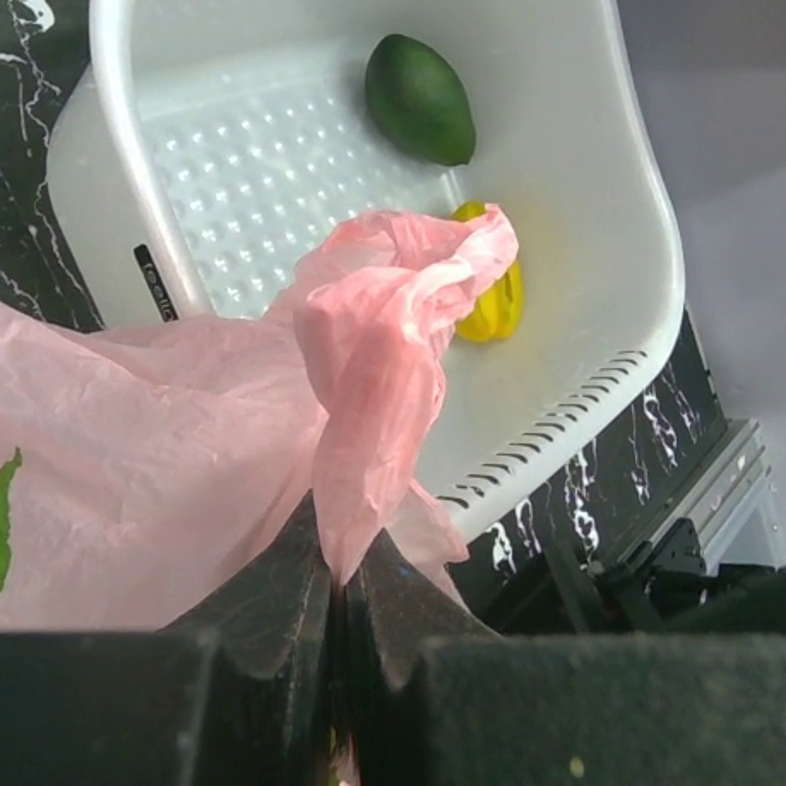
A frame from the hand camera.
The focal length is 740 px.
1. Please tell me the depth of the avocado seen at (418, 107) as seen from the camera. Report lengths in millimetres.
474 mm
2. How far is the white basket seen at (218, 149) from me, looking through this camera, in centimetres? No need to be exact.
43 cm
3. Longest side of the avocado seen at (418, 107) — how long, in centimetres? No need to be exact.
10 cm
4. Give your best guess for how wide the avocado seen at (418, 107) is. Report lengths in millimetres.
59 mm
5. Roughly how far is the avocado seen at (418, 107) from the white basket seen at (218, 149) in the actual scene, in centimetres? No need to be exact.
14 cm
